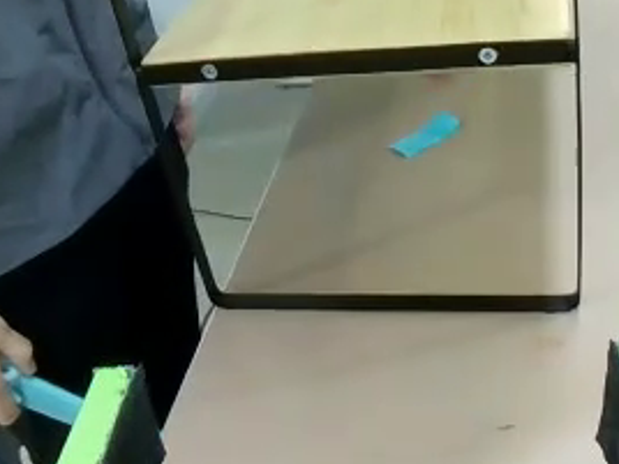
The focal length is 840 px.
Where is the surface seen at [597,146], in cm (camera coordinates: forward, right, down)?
(52.9, 18.9, -5.3)

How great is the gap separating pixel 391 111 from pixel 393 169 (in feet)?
0.239

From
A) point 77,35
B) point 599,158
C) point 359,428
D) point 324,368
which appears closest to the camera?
point 359,428

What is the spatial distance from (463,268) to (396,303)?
0.046 metres

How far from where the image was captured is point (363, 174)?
0.557 meters

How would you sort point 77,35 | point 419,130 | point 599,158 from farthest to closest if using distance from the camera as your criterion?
point 77,35 > point 419,130 > point 599,158

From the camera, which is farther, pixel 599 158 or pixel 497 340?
pixel 599 158

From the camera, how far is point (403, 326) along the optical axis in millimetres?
445

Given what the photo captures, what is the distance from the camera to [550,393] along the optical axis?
0.387 m

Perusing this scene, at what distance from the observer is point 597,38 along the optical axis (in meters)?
0.639

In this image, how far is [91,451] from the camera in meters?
0.118

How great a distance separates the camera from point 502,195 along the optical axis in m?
0.510

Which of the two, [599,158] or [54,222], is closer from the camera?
[599,158]

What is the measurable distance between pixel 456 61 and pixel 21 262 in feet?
1.340

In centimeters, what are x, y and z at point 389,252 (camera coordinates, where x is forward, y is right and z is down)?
(49.2, 4.7, 1.3)

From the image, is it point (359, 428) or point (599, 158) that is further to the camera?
point (599, 158)

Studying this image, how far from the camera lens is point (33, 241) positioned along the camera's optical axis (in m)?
0.626

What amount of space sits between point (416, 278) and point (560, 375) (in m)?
0.108

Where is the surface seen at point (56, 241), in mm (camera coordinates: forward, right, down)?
(640, -198, 10)

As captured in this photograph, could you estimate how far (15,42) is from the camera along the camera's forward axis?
0.569 meters

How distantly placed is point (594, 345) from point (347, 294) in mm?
136

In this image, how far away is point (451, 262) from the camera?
47.4 centimetres
